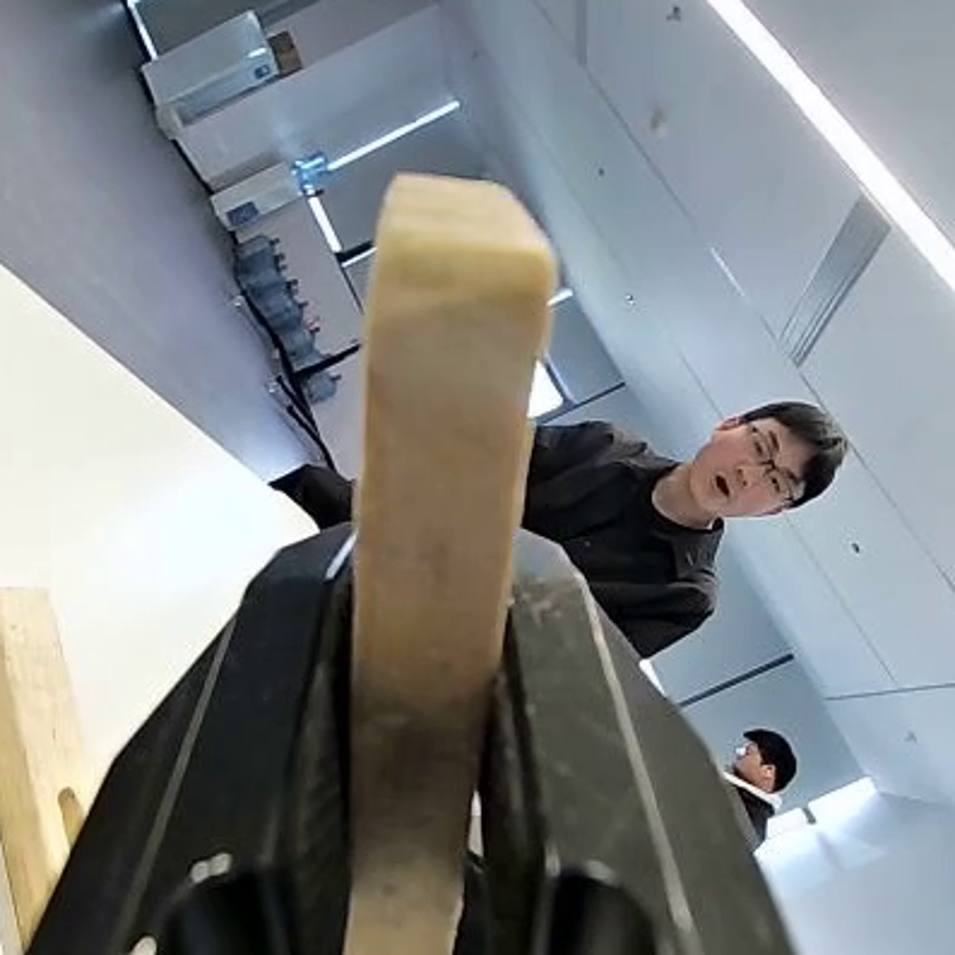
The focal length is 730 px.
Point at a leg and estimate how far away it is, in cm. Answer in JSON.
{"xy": [441, 374], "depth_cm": 5.8}
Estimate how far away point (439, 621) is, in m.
0.066
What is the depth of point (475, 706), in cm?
6.9
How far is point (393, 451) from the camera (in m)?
0.060
